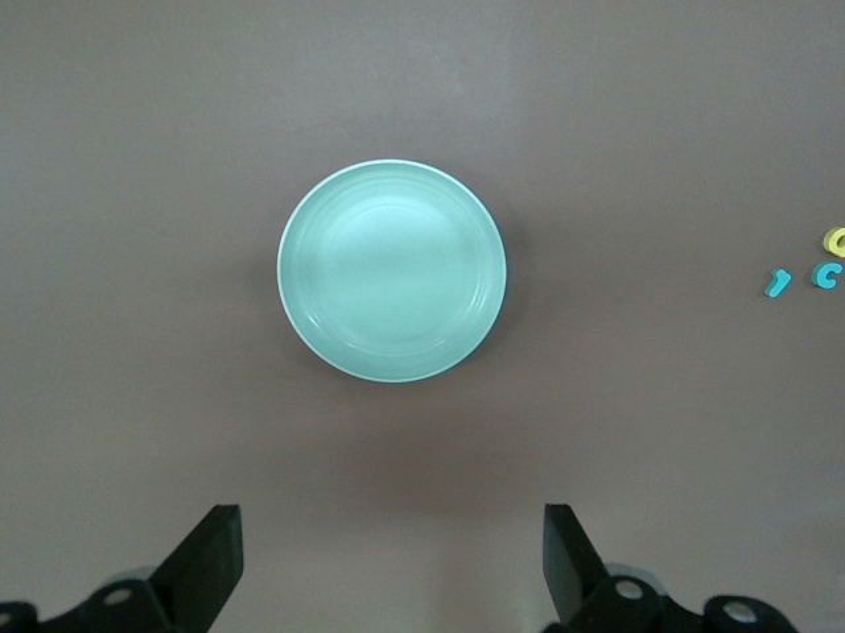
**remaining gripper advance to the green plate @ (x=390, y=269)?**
308 millimetres

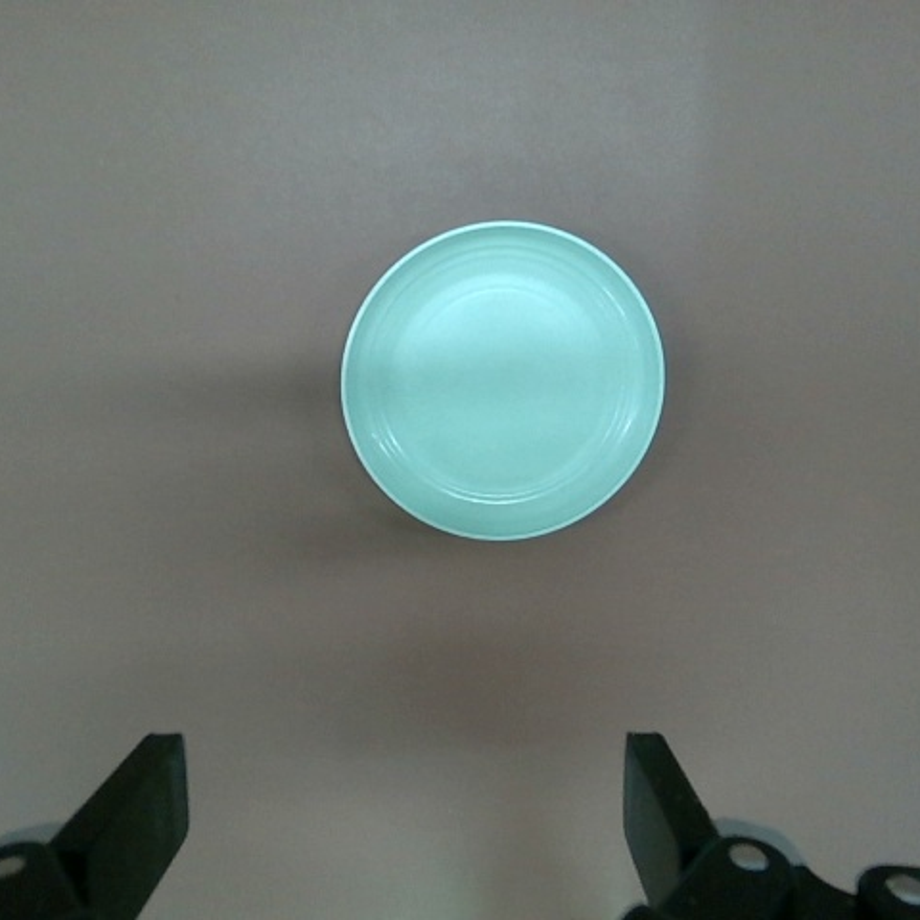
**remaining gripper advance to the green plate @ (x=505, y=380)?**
319 millimetres

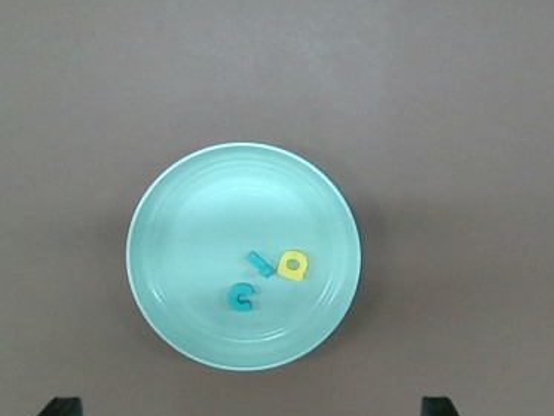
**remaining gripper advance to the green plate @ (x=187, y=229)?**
342 millimetres

